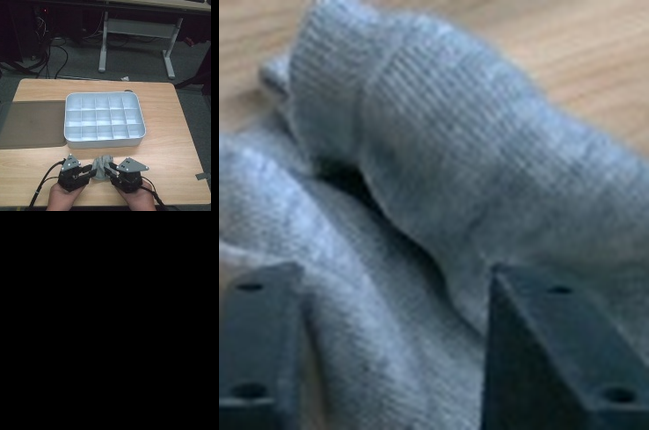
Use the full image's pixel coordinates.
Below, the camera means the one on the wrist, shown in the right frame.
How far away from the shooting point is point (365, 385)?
0.097m

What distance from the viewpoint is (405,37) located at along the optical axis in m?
0.120

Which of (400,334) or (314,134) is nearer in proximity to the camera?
(400,334)

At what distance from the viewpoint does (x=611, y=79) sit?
0.232m

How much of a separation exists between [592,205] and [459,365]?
0.091 feet

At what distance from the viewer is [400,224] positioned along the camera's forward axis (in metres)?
0.132

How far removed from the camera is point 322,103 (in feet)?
0.425

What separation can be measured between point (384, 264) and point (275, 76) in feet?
0.174

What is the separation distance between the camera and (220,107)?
0.525ft

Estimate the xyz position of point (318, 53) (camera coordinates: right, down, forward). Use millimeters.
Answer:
(-17, -24, 127)

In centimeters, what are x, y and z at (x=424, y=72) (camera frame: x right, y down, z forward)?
(-0.2, -1.9, 12.0)

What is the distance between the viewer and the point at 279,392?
0.226ft

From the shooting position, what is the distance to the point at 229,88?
0.541 ft

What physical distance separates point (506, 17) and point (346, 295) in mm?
145
